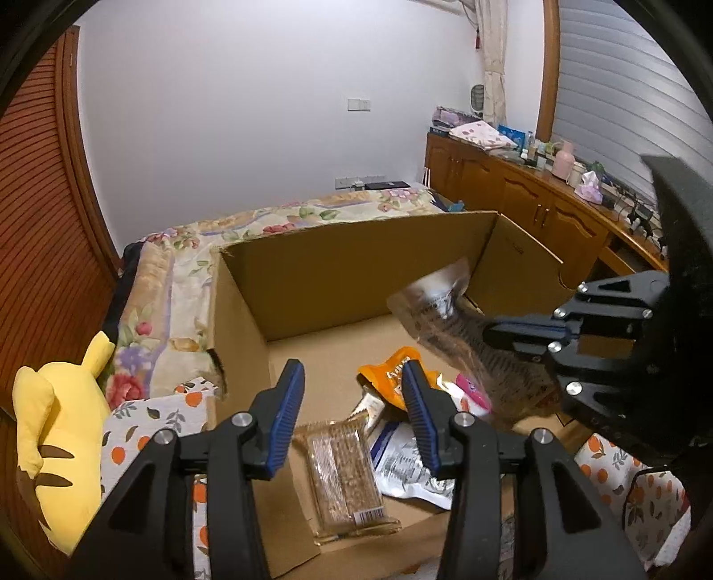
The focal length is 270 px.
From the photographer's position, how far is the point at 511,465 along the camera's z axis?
61mm

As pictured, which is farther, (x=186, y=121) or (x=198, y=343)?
(x=186, y=121)

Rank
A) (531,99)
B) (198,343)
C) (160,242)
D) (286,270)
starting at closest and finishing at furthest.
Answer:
(286,270)
(198,343)
(160,242)
(531,99)

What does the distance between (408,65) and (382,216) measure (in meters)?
1.374

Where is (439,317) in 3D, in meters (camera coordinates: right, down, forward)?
(0.051, 0.013, 0.161)

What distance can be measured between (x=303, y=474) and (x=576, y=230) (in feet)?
4.691

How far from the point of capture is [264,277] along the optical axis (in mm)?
238

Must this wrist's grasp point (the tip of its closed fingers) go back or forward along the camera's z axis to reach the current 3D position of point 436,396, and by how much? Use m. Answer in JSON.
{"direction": "back", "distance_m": 0.039}

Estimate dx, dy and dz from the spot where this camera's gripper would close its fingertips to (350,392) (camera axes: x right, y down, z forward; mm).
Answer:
(-4, 56, 119)

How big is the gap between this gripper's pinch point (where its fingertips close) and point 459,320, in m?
0.071

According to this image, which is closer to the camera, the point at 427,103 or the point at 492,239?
the point at 492,239

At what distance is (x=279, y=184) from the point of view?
176.5cm

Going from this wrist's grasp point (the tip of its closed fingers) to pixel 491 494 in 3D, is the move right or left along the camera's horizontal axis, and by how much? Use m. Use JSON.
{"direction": "right", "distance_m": 0.033}

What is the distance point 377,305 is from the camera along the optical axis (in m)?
0.309

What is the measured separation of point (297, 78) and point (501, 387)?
1.896 metres

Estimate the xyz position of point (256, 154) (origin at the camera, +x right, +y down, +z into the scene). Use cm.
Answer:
(-65.4, -94.1, 155.9)

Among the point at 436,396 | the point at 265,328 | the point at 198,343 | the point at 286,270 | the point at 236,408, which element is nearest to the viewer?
the point at 436,396

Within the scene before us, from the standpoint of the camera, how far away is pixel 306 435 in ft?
0.629

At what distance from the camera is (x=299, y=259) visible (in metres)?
0.240

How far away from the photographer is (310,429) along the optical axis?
195 mm

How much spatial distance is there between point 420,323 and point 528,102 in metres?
2.059

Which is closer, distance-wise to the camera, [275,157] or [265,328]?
[265,328]

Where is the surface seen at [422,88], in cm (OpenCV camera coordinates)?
(50.6, -155.7, 157.8)

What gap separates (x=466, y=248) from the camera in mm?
301

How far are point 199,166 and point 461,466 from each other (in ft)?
6.419

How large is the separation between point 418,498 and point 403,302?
0.152 meters

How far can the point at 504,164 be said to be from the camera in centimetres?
128.3
